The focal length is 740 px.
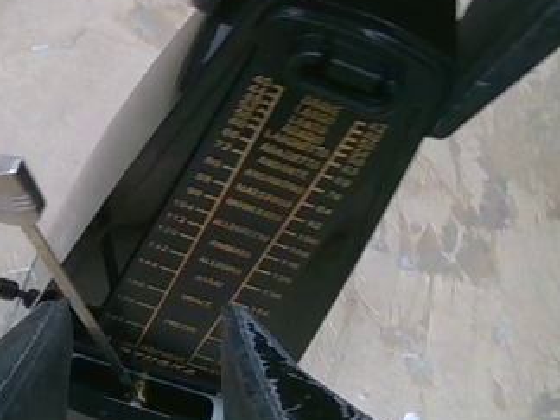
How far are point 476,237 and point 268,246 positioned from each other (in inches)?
9.68

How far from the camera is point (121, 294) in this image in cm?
18.3

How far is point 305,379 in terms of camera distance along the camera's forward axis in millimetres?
105

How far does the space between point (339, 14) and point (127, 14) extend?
27.1 centimetres

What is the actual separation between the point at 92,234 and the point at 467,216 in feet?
0.861

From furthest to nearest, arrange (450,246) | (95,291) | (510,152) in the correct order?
(510,152) > (450,246) > (95,291)

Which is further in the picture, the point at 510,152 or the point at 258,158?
the point at 510,152

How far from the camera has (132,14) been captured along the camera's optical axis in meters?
0.374

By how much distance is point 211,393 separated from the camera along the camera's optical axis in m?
0.216

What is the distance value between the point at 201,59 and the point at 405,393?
22.9 centimetres

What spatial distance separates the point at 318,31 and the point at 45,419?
0.078m

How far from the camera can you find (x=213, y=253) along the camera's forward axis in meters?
0.168

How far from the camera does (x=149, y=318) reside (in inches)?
7.46

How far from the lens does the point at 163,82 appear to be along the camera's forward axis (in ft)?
0.498

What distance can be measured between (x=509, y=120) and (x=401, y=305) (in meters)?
0.154

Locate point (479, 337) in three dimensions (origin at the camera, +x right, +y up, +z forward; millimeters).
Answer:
(91, -59, 360)

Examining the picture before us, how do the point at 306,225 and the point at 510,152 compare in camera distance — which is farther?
the point at 510,152

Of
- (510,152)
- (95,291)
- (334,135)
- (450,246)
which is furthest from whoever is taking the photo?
(510,152)

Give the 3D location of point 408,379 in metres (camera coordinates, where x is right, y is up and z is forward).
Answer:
(0.054, -0.074, 0.333)

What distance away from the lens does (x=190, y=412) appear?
0.217 m

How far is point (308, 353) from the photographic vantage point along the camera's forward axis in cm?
32.0

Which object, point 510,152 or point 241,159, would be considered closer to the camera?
point 241,159

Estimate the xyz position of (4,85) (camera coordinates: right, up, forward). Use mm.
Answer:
(-126, 56, 323)
